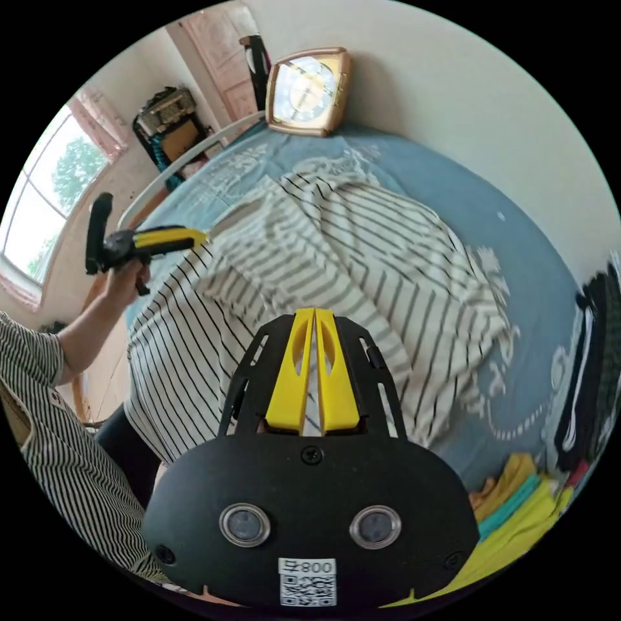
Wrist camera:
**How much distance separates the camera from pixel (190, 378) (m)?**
0.297

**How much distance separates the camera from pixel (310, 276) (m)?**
0.313

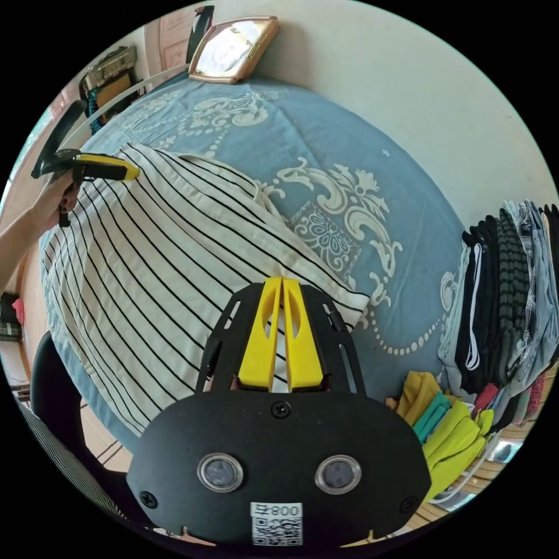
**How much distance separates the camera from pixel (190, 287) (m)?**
0.200

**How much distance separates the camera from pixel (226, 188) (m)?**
0.233

